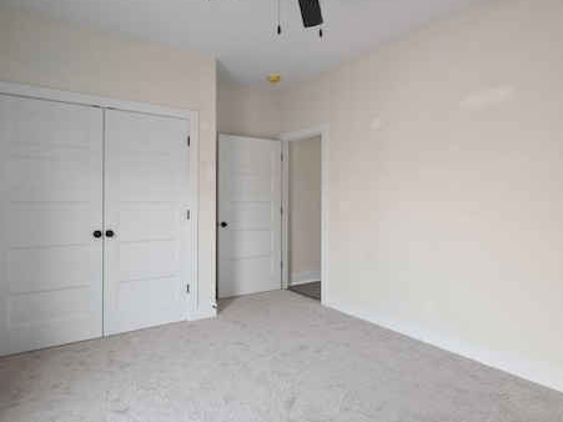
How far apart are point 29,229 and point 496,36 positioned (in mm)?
3884

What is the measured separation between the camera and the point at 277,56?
3.77 meters

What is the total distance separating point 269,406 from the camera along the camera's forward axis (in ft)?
7.24

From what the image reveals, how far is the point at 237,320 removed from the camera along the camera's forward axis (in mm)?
3782

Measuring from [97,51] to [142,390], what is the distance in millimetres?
2777

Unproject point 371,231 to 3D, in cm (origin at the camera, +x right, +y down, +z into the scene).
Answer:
(91, 21, 367)

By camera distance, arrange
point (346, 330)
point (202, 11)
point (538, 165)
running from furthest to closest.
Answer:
point (346, 330), point (202, 11), point (538, 165)

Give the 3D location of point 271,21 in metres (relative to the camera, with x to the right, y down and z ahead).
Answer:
(-0.08, -1.58, 3.02)

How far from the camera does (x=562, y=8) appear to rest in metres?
2.22

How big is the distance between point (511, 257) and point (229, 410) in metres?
2.14

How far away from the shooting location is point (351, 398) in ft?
7.45

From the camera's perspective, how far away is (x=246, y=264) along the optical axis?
4809 mm

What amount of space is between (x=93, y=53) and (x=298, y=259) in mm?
3497

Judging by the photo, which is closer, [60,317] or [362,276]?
[60,317]

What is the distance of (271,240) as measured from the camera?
4.98m

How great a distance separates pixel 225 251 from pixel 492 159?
3.16 metres

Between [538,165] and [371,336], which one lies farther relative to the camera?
[371,336]

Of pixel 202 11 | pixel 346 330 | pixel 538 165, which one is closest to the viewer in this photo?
pixel 538 165

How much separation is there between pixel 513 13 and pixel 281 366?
3.03m

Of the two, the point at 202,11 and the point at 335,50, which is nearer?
the point at 202,11

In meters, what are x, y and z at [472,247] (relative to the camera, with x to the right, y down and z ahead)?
(1.48, 0.28, 2.79)

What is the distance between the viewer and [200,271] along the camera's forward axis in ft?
12.7

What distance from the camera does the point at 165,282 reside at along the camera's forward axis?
3.69 m
